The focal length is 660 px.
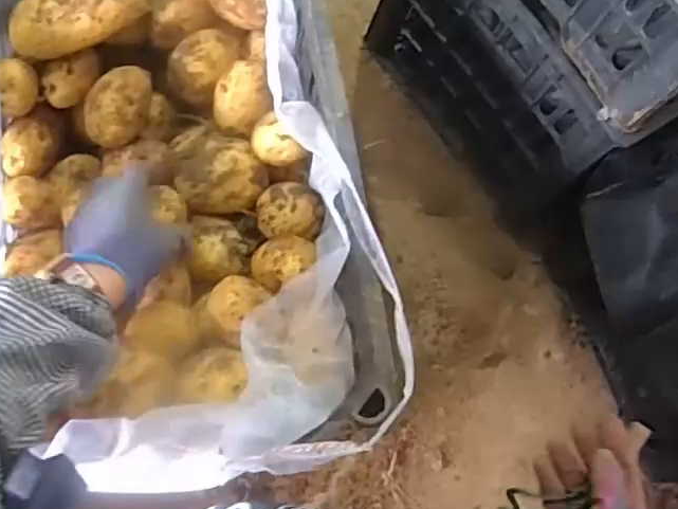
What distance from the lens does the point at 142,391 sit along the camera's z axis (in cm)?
47.1

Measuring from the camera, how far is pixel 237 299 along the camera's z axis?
1.687ft

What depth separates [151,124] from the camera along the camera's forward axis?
0.663 meters

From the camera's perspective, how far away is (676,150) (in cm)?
63.4

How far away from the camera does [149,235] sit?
0.495 metres

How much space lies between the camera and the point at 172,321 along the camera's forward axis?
533mm

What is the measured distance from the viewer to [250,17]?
60.8 cm

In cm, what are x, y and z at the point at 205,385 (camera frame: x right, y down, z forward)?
(-10.2, 10.0, 48.7)

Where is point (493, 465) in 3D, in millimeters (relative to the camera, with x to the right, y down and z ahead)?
(199, 251, 764)

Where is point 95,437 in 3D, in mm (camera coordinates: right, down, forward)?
(-163, 123, 407)

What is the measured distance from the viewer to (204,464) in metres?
0.392

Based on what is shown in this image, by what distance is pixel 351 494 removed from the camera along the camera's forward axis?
718 millimetres
